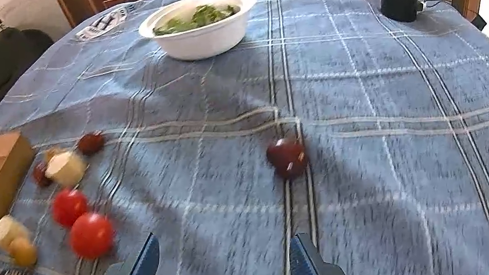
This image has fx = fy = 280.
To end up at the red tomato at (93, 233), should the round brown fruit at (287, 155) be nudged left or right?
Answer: left
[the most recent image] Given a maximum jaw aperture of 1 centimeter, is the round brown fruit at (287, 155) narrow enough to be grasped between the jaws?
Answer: no
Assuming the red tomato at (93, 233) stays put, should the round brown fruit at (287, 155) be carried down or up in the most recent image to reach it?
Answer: down
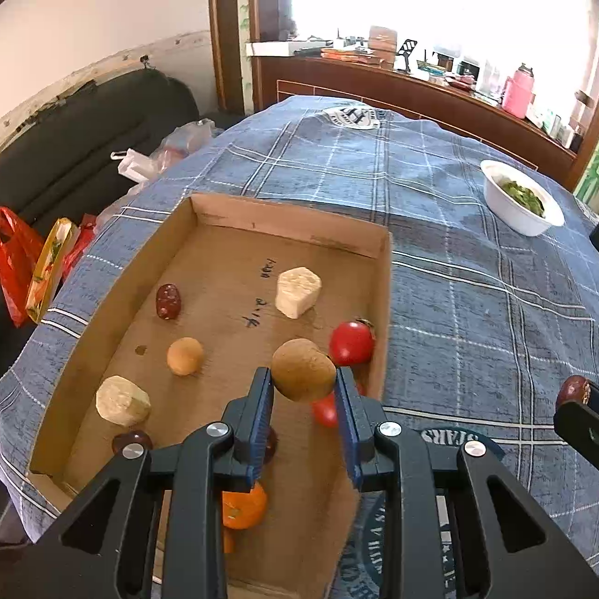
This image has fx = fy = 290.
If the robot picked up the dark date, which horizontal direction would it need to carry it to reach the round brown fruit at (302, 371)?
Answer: right
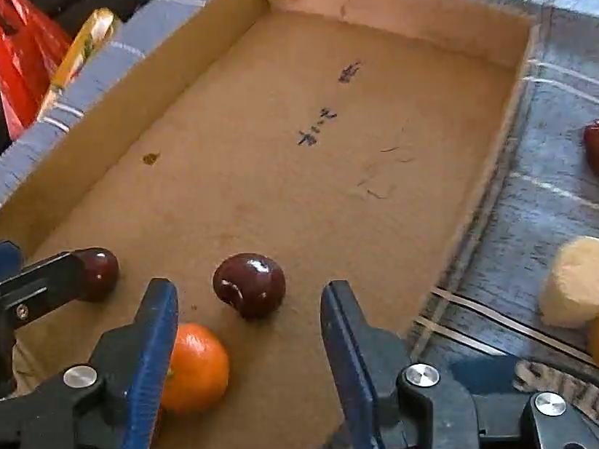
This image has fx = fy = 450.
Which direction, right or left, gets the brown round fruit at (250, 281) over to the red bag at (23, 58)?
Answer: left
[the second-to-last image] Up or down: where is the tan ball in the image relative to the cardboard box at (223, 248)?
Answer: down
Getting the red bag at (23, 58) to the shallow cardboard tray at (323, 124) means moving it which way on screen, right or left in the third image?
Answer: right
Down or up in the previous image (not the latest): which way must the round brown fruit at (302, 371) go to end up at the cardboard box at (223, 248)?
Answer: up
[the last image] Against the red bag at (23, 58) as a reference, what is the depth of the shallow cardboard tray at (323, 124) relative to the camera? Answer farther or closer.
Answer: closer
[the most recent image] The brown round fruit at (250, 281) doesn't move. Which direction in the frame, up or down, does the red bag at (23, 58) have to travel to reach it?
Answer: down
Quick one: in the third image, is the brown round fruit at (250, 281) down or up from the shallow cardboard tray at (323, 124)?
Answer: down
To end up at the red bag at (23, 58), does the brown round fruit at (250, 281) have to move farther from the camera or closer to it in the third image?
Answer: farther
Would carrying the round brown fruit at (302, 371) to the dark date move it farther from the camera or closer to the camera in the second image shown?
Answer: farther
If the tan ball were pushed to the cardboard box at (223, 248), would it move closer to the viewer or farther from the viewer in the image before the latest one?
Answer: farther
